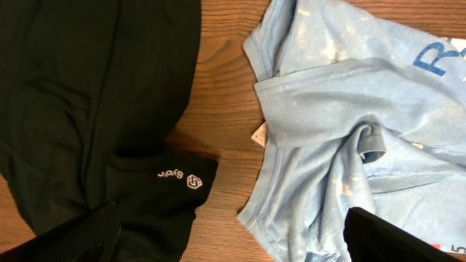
Q: If the gripper was sweeping leftward in the camera view to line up with the small white logo at pixel [194, 182] and stopped now, which describes its error, stopped short or overshot?
A: Stopped short
Q: Gripper's trailing side when heading for the small white logo at pixel [194, 182], camera view: left or right?
A: Right
